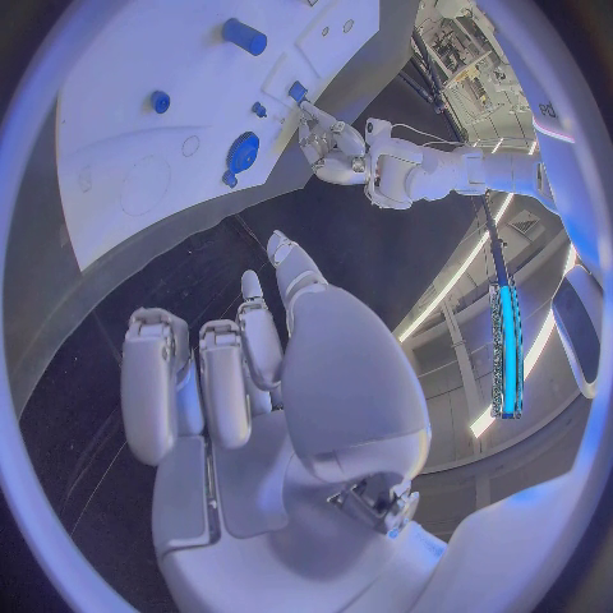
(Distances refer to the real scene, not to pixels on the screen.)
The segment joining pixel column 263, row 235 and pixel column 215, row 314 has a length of 44.6 cm.
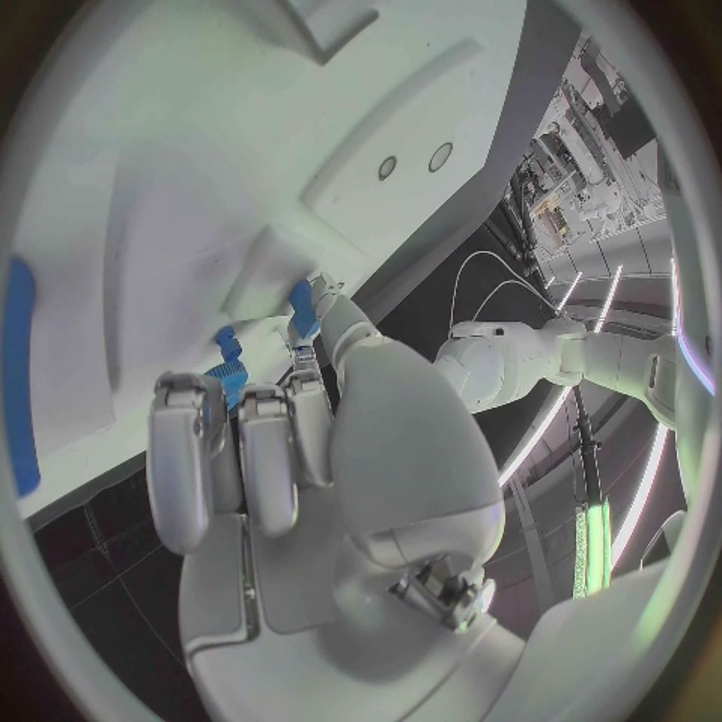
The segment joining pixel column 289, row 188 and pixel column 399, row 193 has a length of 8.0 cm.
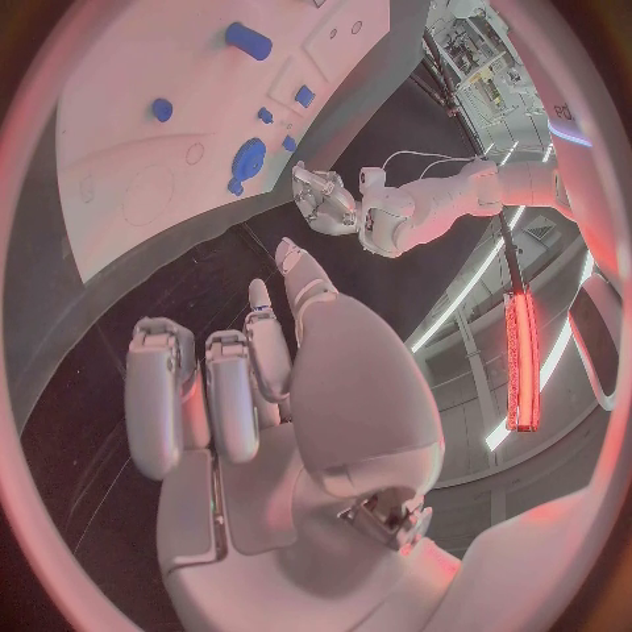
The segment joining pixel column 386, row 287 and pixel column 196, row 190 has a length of 116.9 cm.
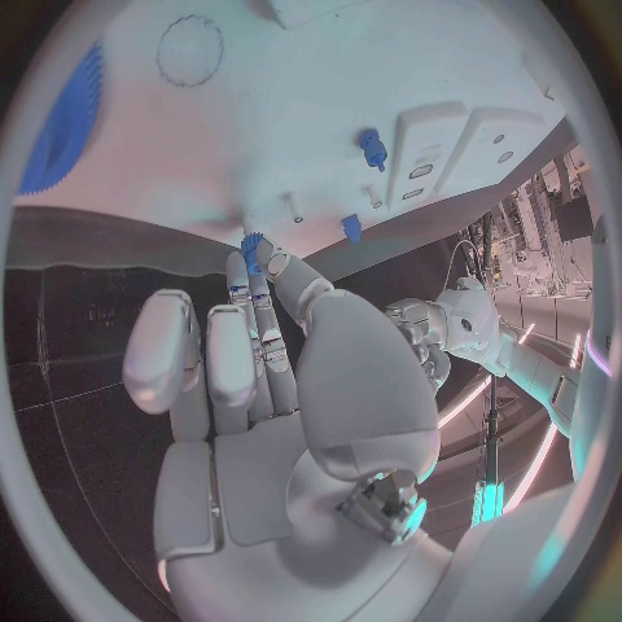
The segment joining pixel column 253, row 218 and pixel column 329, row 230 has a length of 11.1 cm.
